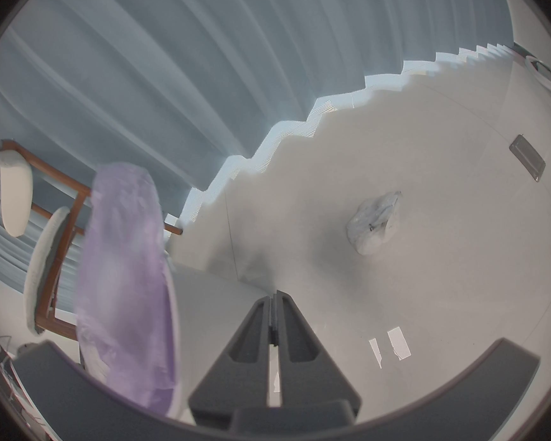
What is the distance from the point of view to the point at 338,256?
0.970ft

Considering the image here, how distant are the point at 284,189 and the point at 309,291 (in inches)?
9.98

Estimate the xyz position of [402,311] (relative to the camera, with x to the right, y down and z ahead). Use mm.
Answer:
(206, 150, 204)

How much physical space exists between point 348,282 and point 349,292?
0.018 meters

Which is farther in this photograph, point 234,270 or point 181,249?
point 181,249

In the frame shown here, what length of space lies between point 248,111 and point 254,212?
0.308 m

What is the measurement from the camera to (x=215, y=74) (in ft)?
1.025

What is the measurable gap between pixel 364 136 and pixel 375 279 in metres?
0.350

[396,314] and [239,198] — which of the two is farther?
[239,198]

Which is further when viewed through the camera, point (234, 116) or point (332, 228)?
point (234, 116)

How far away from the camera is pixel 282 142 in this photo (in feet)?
1.636

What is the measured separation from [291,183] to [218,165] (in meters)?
0.302

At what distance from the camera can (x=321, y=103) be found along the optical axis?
0.465 metres

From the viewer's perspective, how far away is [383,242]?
0.240 m

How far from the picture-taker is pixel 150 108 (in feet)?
1.059

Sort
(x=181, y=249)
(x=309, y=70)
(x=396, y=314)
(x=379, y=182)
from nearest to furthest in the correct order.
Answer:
(x=396, y=314)
(x=379, y=182)
(x=309, y=70)
(x=181, y=249)

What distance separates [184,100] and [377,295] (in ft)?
2.044

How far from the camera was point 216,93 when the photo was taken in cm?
33.6

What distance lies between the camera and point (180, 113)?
39.2 cm

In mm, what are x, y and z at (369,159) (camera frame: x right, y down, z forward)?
(221, -141, 337)

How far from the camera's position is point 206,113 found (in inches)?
14.30

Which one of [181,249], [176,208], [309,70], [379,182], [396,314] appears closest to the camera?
[396,314]

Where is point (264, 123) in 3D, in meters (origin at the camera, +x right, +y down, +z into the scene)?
(-0.037, -0.322, 0.493)
